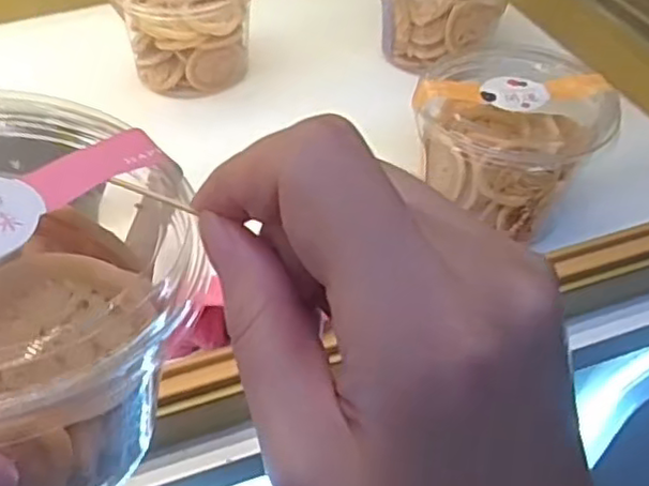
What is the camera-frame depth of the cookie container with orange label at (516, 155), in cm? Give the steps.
Edge pixels: (564, 55), (451, 201)
Actual size across the line of sight ≈ 11.6 cm
Size in pixels = √((564 − 451)² + (201 − 55)²) = 185 px
Focal length ≈ 700 px
Distance = focal length × actual size / size in pixels = 700 × 11.6 / 185 = 43.9 cm
